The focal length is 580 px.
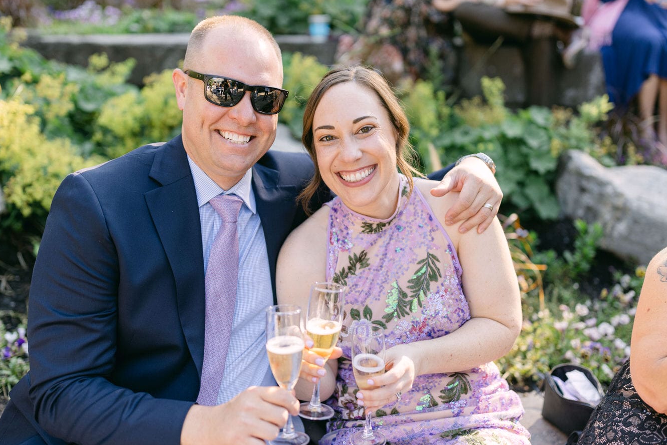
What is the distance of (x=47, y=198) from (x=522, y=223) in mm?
3964

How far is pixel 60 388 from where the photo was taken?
6.63 feet

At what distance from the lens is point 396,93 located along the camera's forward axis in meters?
3.29

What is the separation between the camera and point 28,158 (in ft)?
12.5

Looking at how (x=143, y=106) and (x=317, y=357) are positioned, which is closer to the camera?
(x=317, y=357)

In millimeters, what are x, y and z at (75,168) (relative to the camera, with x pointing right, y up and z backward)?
(-1778, 376, -3995)

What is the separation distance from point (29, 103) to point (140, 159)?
8.79ft

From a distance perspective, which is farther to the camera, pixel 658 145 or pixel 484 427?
pixel 658 145

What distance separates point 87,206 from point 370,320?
1207 millimetres

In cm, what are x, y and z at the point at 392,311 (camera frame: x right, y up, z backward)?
(25, -37, -244)

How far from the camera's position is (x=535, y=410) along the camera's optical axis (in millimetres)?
3271

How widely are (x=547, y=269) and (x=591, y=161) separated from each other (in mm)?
1159

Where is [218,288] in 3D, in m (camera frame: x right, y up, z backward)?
(-0.47, -0.27, -2.36)

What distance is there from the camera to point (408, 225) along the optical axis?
99.0 inches

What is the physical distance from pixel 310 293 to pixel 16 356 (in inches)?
83.1

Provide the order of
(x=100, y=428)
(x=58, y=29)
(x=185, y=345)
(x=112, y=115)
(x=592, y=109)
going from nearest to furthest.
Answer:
(x=100, y=428) < (x=185, y=345) < (x=112, y=115) < (x=592, y=109) < (x=58, y=29)

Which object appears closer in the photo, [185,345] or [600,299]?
[185,345]

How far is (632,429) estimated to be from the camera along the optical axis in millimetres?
2113

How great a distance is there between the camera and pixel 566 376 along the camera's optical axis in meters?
3.14

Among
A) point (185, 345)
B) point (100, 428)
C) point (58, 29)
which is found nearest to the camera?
point (100, 428)

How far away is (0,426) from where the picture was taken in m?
2.32

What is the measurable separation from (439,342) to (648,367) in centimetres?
72

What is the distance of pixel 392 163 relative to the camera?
2.41 metres
